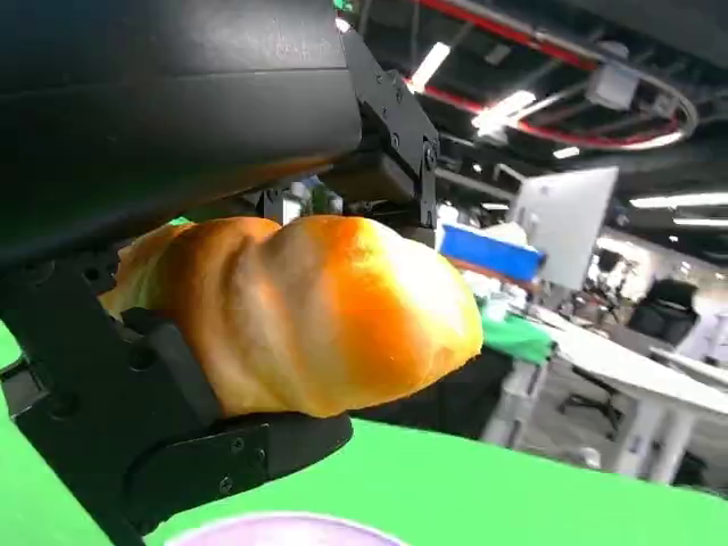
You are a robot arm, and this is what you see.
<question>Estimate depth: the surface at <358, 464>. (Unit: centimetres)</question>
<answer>37.6 centimetres or so.</answer>
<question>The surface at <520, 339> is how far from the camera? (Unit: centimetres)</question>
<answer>It's roughly 91.0 centimetres from the lens.</answer>
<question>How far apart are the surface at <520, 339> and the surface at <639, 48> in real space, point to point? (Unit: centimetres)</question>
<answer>Roughly 376.9 centimetres.</answer>
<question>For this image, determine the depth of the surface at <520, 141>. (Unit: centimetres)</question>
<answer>Roughly 551.3 centimetres.</answer>
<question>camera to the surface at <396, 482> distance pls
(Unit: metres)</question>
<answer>Approximately 0.366 metres.</answer>
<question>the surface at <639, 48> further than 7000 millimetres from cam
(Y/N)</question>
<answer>N</answer>
